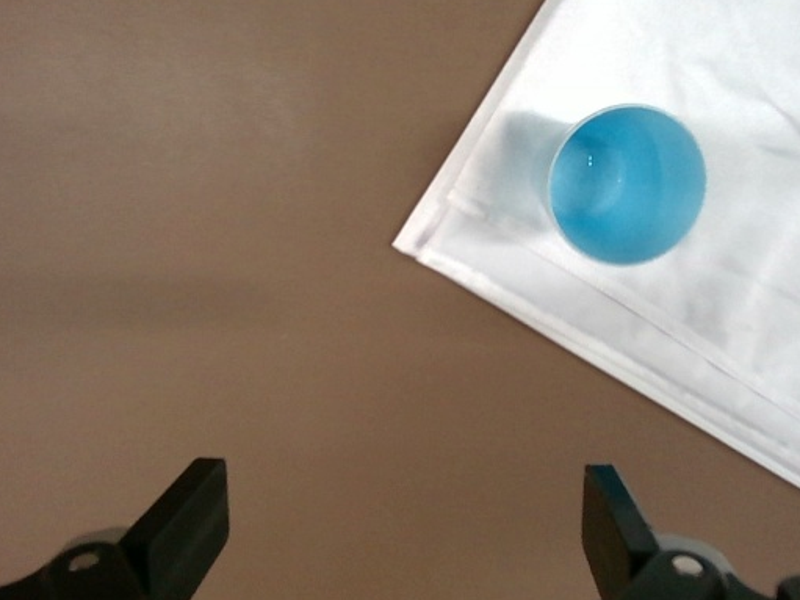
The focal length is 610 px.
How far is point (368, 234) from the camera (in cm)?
36.7
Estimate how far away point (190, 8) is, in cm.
33.6
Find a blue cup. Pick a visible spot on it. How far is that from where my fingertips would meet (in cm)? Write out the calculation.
Where the fingertips would meet: pixel (406, 491), depth ≈ 16.4 cm
Blue cup: pixel (625, 185), depth ≈ 35.9 cm
Ahead = object depth - fingertip depth = 35.9 - 16.4 = 19.5 cm
Right of the fingertips ≈ 11.7 cm
Down from the fingertips ≈ -10.7 cm
Distance = √(ahead² + right² + down²) = √(19.5² + 11.7² + (-10.7)²) = 25.1 cm
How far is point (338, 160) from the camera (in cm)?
35.8
